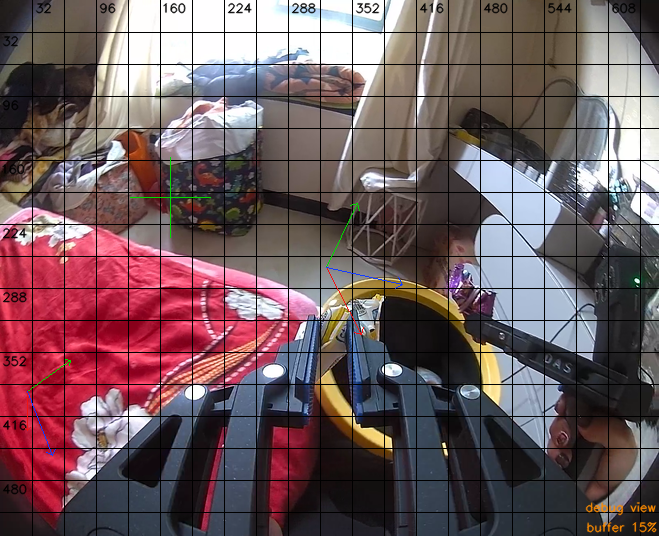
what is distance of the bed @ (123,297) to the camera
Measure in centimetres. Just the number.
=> 24.0
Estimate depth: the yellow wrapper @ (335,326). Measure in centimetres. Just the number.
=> 11.9
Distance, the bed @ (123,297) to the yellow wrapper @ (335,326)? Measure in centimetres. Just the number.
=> 28.9
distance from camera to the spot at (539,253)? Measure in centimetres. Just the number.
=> 46.7
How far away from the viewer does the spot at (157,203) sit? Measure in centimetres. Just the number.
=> 123.3
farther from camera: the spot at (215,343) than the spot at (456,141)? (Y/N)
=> N.
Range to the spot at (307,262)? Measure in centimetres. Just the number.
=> 120.5
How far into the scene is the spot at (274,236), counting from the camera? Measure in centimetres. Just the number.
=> 129.6
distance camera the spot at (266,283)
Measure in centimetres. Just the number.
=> 36.9
